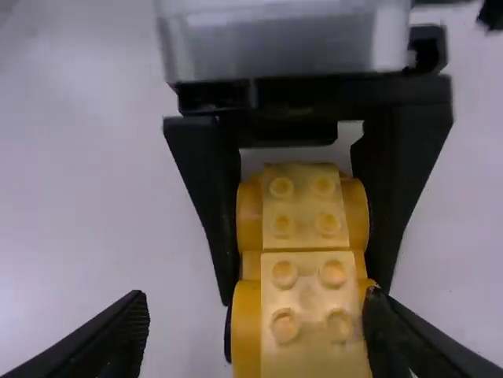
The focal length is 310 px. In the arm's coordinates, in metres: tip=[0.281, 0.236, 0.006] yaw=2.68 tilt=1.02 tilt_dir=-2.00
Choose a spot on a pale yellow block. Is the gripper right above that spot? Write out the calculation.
Pale yellow block: at (311, 334)
Spot straight below the gripper: (256, 311)
Offset right in the picture ~ 0.017 m
Offset up in the picture ~ -0.008 m
Picture right, in the arm's axes = (cos(yaw), sin(yaw)) = (cos(2.68), sin(2.68)) = (-0.895, 0.445)
Picture up, in the arm's axes = (-sin(yaw), cos(yaw)) = (-0.445, -0.895)
Move = offset right * picture right + offset up * picture up = 0.017 * (-0.895, 0.445) + (-0.008) * (-0.445, -0.895) = (-0.012, 0.015) m
New position = tip + move = (0.281, 0.236) + (-0.012, 0.015) = (0.269, 0.251) m
Length of the move = sqrt((-0.012)**2 + 0.015**2) = 0.019 m
Lined up (within 0.02 m)? 0.019 < 0.02, so yes
